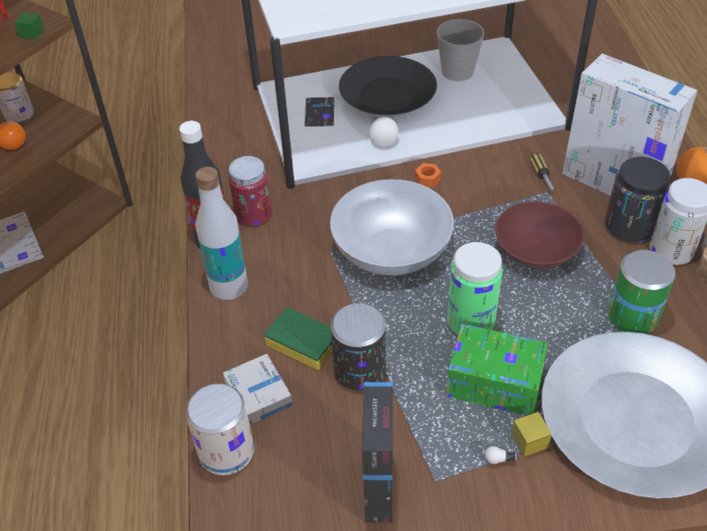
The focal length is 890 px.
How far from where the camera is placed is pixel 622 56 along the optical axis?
1764 mm

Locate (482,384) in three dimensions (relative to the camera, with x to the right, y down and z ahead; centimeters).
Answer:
(17.2, 15.9, 118.8)

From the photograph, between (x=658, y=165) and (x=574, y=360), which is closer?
(x=574, y=360)

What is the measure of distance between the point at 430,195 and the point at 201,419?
1.803ft

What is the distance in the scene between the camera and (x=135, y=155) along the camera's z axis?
2.65 metres

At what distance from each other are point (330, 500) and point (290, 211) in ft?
1.75

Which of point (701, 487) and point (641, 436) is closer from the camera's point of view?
point (701, 487)

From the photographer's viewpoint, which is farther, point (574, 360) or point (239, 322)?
point (239, 322)

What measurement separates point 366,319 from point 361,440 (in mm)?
163

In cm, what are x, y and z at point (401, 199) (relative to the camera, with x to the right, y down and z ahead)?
(7.9, -10.8, 145.9)

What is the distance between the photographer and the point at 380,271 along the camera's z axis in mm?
1333

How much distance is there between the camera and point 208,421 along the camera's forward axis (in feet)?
3.58

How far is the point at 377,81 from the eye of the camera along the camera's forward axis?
67.16 inches

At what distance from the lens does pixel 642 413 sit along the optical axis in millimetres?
1201

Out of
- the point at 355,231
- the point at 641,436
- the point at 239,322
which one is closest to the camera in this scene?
the point at 641,436

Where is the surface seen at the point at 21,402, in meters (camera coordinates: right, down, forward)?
(-0.771, 0.317, 2.062)

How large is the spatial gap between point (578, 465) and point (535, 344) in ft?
0.56

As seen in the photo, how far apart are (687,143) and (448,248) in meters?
0.51

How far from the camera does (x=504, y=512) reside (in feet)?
3.66

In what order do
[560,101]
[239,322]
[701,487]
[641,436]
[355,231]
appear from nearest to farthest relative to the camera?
[701,487] < [641,436] < [239,322] < [355,231] < [560,101]

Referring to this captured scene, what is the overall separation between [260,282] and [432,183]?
35.0 centimetres

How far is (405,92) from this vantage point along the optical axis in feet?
5.51

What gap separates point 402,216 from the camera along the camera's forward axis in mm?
1458
